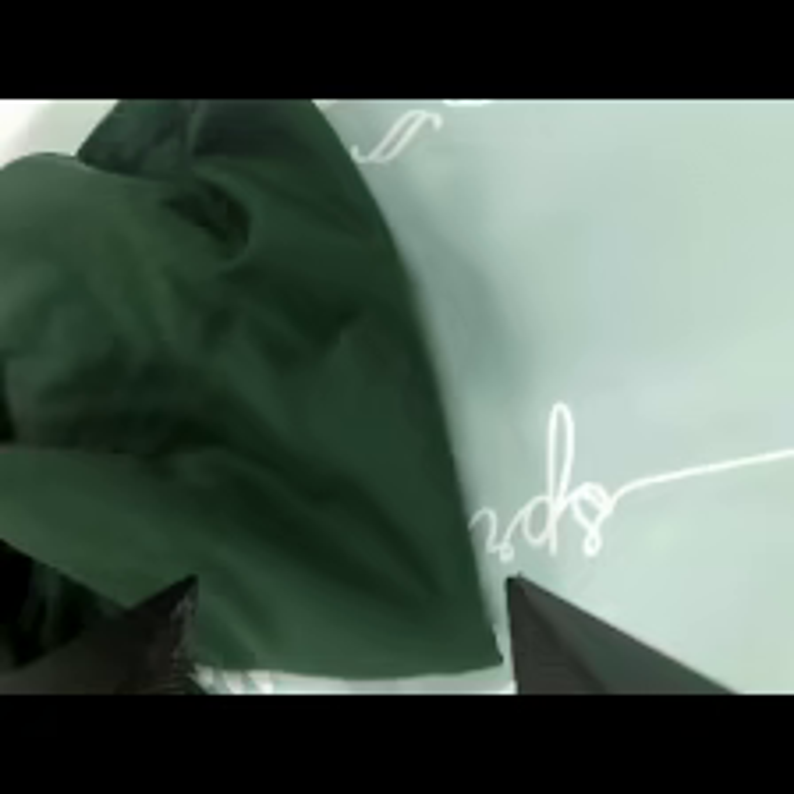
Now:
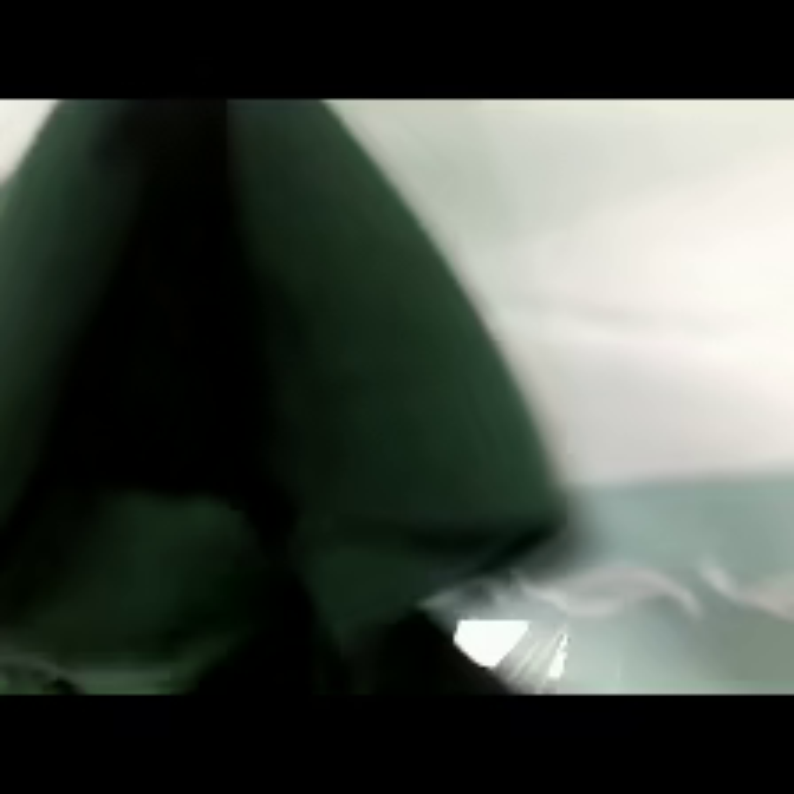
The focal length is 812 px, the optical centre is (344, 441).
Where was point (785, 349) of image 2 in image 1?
out of view
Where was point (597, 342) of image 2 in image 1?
out of view
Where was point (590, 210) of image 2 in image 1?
out of view
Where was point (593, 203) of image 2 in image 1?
out of view
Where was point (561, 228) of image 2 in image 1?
out of view
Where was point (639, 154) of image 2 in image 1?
out of view
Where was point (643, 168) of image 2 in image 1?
out of view
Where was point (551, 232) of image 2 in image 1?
out of view
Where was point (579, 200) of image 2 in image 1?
out of view
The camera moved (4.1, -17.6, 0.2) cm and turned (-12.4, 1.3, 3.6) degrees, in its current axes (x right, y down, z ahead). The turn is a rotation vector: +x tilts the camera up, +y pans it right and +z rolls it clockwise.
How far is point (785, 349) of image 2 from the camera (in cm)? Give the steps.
Match in image 1: out of view, so can't triangulate
Depth ~ 11.2 cm
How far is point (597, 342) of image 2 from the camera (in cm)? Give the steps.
Match in image 1: out of view, so can't triangulate
Depth ~ 12.7 cm
